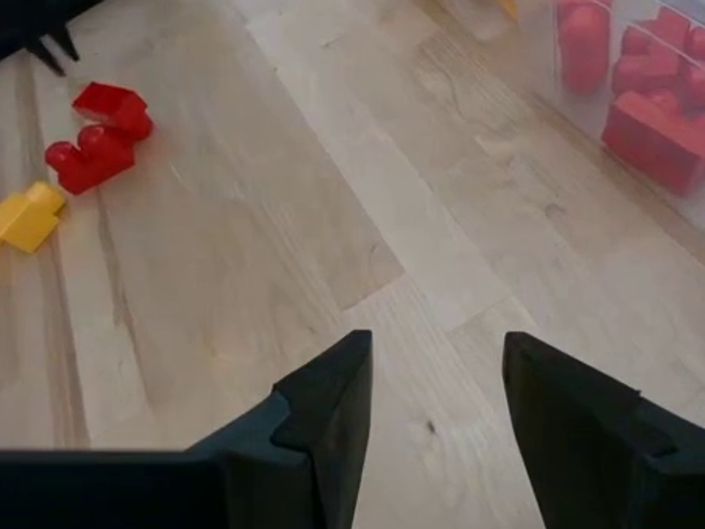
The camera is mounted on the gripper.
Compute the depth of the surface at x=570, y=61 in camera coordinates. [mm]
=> roughly 294 millimeters
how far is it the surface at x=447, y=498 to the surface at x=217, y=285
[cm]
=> roughly 21.6 centimeters
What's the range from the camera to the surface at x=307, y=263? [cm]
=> roughly 35.6 centimeters
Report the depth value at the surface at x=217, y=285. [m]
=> roughly 0.374 meters
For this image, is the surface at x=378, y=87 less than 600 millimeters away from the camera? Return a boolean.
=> true
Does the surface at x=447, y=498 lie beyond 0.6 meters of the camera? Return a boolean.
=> false
